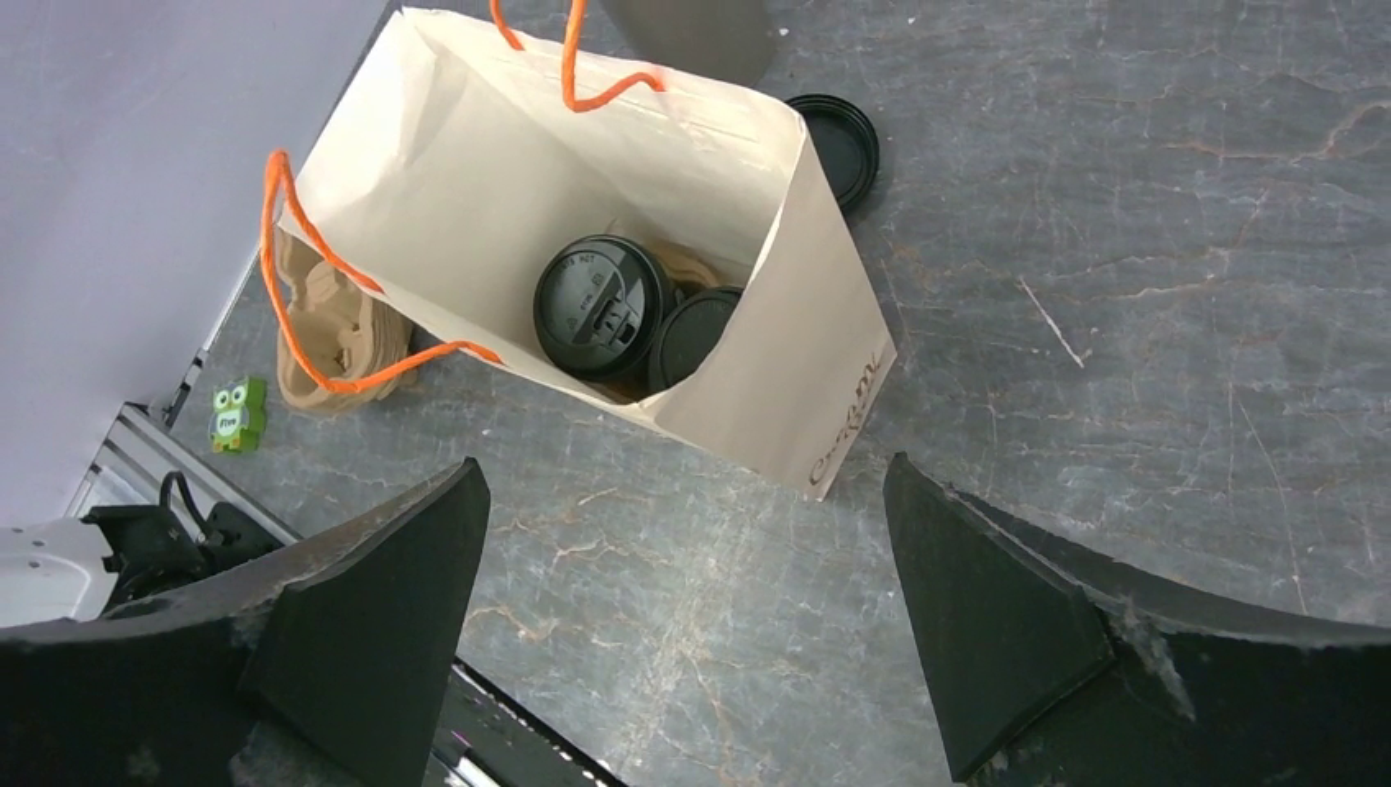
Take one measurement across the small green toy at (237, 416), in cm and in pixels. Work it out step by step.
True span ≈ 6.9 cm
Endpoints: (237, 381), (237, 451)
Apparent span = 451 - 381 = 70 px
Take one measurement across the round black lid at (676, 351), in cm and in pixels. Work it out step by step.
True span ≈ 6.8 cm
Endpoints: (650, 386), (724, 288)
Apparent span = sqrt((724 - 650)^2 + (386 - 288)^2) = 123 px
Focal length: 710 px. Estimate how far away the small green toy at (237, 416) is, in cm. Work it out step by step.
Depth = focal length * true span / apparent span = 710 * 6.9 / 70 = 70.0 cm
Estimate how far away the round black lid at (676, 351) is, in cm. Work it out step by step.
Depth = focal length * true span / apparent span = 710 * 6.8 / 123 = 39.3 cm
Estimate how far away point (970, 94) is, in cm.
49.2
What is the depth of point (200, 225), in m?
0.76
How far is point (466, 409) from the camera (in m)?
0.59
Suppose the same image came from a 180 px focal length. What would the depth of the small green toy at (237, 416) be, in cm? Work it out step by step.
Depth = focal length * true span / apparent span = 180 * 6.9 / 70 = 17.7 cm
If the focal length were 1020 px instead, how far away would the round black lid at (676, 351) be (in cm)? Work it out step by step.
Depth = focal length * true span / apparent span = 1020 * 6.8 / 123 = 56.4 cm
